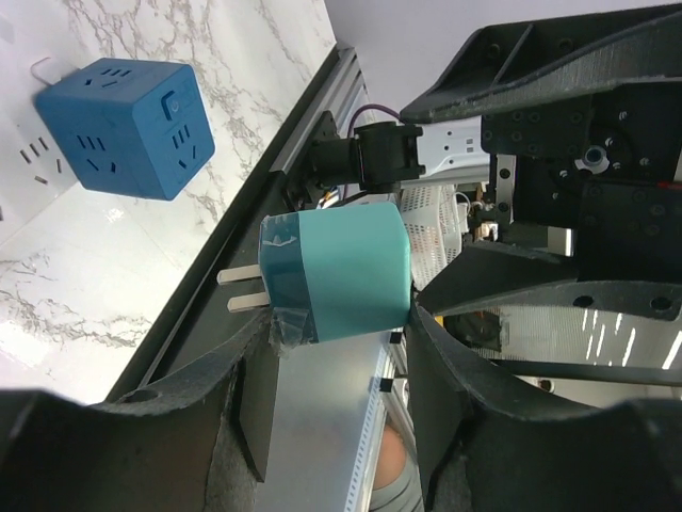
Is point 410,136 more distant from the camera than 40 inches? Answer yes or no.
No
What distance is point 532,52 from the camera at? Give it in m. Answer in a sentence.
Relative to the camera, point 532,52 sits at a depth of 0.18 metres.
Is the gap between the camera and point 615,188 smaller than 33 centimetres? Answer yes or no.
Yes
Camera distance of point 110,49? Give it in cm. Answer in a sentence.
Looking through the camera, point 110,49 is about 30 centimetres away.
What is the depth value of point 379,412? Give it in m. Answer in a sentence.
The distance from the camera to point 379,412 is 0.84 metres.
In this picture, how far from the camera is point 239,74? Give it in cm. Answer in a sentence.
The distance between the lens and point 239,74 is 44 centimetres.
